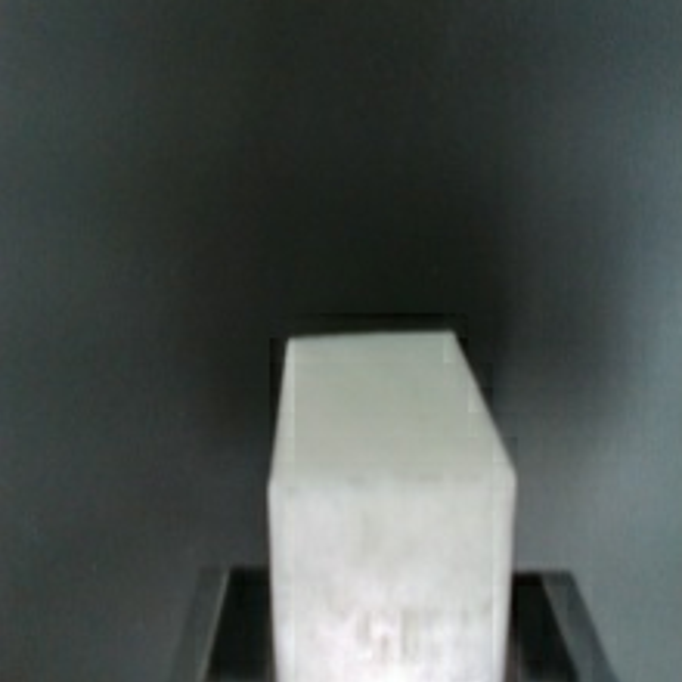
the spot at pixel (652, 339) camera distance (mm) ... 105
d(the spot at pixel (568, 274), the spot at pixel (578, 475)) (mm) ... 27
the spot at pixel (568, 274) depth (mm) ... 103
